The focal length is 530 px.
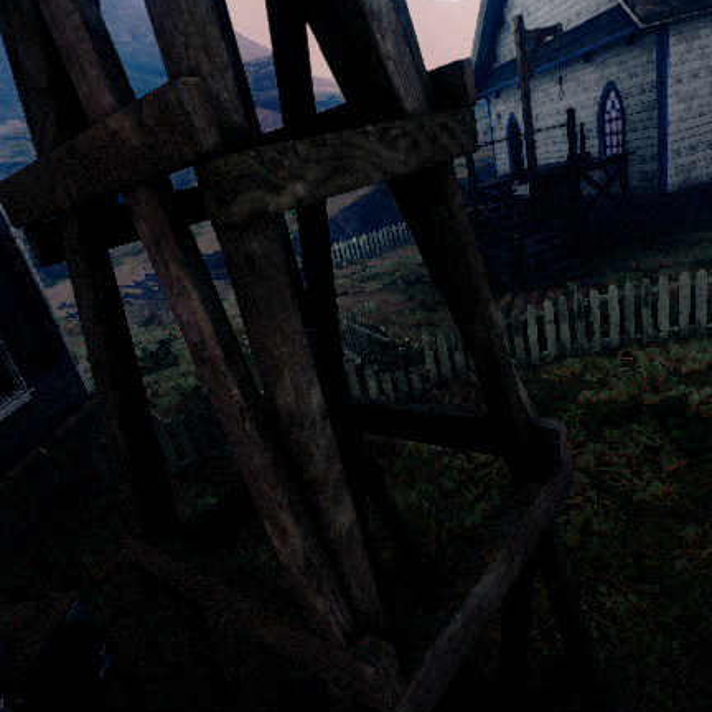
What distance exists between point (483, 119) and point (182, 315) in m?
50.7

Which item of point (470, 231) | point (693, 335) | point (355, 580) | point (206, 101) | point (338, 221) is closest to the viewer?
point (206, 101)

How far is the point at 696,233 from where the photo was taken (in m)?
13.7

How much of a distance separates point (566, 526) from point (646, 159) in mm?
13443

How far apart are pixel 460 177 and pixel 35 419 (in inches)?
1029

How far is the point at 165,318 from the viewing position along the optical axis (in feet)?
64.2

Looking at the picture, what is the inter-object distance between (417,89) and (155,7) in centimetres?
78

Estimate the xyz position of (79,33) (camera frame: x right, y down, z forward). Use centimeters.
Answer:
(-63, -72, 126)

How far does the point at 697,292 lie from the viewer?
8.19 m

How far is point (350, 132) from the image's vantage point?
1385 millimetres

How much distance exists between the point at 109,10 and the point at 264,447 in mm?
83674

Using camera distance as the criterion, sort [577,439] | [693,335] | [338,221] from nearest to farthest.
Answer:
1. [577,439]
2. [693,335]
3. [338,221]

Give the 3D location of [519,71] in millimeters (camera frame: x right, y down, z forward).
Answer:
(3474, -5975, 11969)

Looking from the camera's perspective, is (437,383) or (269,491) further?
(437,383)

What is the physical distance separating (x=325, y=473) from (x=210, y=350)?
43 centimetres

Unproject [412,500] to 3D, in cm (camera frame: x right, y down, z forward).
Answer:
(62, 162, 571)

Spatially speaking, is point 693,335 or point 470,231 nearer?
point 470,231

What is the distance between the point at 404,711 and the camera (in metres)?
1.40

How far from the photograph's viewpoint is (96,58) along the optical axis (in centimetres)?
126

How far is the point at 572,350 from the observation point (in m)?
8.74

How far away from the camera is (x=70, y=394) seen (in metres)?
8.78

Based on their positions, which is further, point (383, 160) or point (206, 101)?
point (383, 160)

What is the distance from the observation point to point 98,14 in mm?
1286
